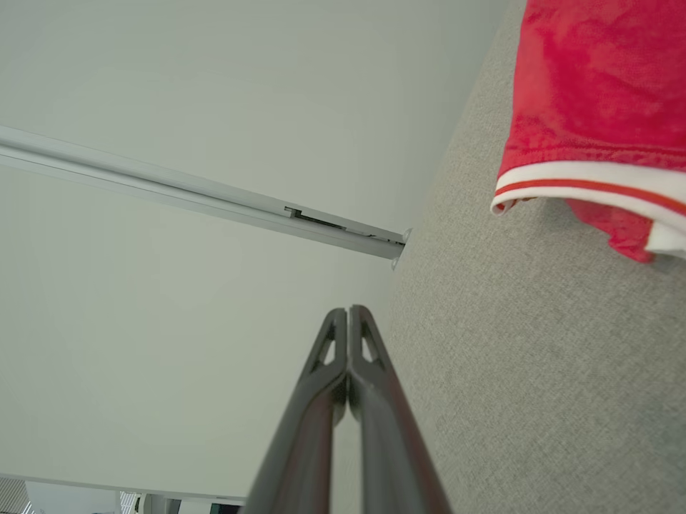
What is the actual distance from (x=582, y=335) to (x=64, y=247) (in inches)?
30.37

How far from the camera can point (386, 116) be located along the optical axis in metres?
0.61

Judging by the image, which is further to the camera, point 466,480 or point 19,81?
point 19,81

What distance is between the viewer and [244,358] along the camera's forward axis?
79.2 cm

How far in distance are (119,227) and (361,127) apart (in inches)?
18.39

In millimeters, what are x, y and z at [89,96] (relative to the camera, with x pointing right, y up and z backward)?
(-393, 250, -529)

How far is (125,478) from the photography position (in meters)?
0.90

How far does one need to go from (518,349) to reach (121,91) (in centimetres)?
63.6

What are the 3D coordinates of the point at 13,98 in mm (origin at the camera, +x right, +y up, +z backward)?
(-506, 244, -512)

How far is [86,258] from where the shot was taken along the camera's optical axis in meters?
0.64

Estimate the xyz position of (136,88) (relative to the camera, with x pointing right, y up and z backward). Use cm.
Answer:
(-32.1, 26.3, -53.6)

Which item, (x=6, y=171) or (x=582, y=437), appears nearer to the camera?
(x=582, y=437)

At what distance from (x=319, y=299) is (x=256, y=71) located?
0.44 metres

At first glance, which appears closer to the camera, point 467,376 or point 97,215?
point 467,376

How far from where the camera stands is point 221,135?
23.05 inches

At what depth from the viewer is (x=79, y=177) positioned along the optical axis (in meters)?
0.57

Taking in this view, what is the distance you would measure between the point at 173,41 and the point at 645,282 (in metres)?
0.63

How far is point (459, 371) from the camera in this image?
10.09 inches

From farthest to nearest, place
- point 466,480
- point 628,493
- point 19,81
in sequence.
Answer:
point 19,81, point 466,480, point 628,493

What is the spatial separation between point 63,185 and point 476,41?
728 millimetres

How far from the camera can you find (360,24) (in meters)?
0.54

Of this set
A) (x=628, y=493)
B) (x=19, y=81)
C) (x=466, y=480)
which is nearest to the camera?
(x=628, y=493)

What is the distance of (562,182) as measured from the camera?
5.94 inches
